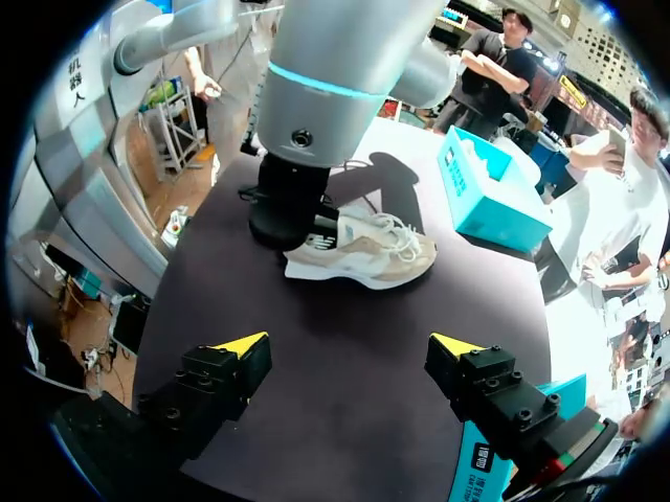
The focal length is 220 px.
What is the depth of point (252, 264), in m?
0.39
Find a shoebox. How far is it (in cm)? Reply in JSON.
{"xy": [496, 208], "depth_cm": 42.4}
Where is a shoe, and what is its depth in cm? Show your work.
Location: (380, 253)
Opposite edges: (357, 280), (366, 215)
Size in pixels = sqrt((366 - 357)^2 + (280 - 215)^2) = 66 px
True size ≈ 11.0 cm
Distance = focal length * true size / size in pixels = 220 * 11.0 / 66 = 36.7 cm
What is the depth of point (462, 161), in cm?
51.2
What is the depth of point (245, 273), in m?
0.38
